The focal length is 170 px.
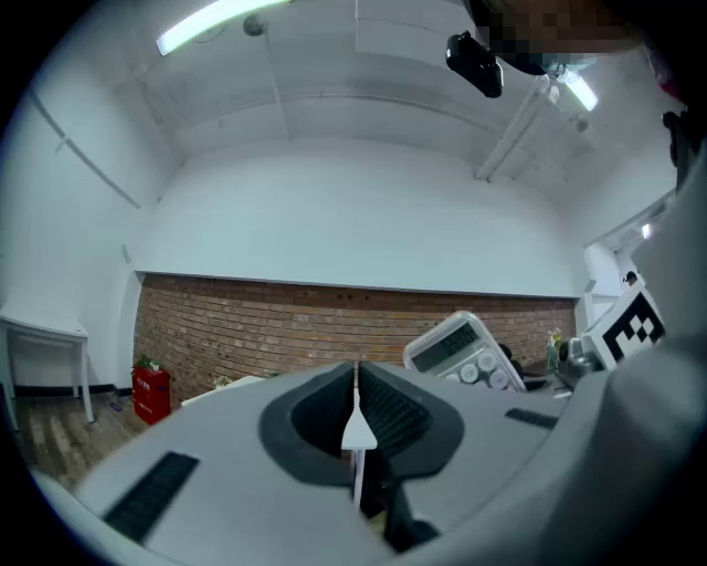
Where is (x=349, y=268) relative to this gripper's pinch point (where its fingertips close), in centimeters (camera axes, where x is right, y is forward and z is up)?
(-3.9, 95.9, 14.5)

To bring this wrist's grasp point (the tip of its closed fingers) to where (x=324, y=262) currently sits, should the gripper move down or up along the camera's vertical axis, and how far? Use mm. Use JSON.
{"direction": "up", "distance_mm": 182}

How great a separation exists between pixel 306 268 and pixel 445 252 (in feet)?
3.287

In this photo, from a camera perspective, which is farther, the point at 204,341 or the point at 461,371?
the point at 204,341

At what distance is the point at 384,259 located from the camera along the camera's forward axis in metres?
1.097

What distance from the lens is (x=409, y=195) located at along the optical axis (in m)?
1.269

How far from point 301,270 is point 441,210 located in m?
1.215

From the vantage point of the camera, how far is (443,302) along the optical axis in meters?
1.179

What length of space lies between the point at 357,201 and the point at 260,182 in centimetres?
90.8

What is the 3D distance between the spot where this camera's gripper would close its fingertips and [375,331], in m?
1.040

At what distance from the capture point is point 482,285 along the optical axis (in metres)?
1.091

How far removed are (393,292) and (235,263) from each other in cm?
115.7

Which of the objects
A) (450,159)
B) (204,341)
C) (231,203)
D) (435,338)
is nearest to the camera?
(435,338)

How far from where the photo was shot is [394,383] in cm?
7.7

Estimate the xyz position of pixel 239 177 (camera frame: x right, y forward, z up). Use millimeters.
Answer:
(-1119, 1271, 1020)

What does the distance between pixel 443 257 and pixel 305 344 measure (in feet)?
3.789

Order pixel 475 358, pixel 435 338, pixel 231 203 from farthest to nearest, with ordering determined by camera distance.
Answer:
pixel 231 203 > pixel 435 338 > pixel 475 358

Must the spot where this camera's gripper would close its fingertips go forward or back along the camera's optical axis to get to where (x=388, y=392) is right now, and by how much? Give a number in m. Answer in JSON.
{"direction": "back", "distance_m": 0.034}

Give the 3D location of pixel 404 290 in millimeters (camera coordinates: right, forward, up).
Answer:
(336, 1079, -53)

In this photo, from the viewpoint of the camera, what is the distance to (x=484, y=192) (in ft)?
4.495

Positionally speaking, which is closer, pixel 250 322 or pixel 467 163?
pixel 250 322

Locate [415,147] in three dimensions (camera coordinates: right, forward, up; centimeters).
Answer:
(67.5, 147.4, 147.9)

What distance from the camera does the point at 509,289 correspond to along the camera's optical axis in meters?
1.100

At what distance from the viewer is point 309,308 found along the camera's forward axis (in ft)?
3.697

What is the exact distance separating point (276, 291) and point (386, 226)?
929 mm

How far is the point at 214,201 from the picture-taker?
1188mm

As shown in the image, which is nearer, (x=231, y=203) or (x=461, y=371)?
(x=461, y=371)
